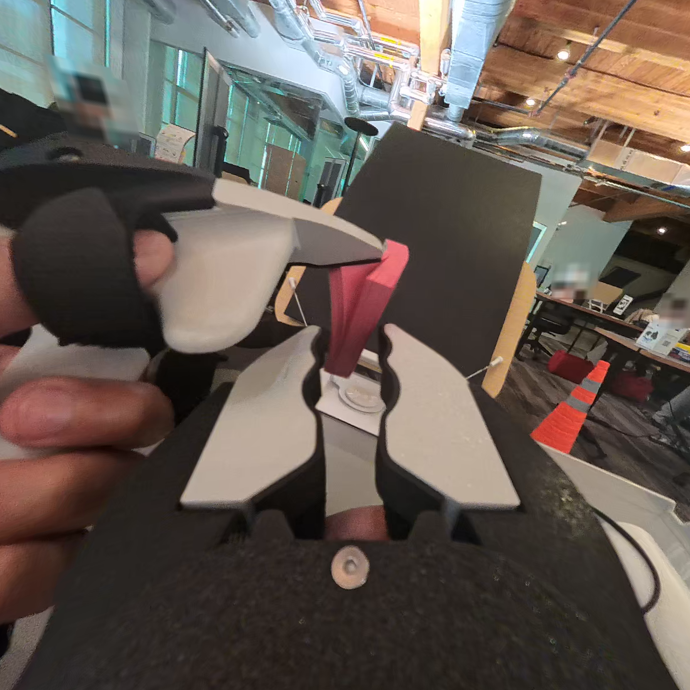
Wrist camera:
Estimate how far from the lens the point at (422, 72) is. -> 403 cm
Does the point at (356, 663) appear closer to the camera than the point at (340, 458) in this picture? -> yep
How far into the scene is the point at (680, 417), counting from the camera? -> 311 cm
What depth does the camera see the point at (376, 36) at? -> 403 cm
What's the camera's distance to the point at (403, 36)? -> 424 cm
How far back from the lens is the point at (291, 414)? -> 8 cm
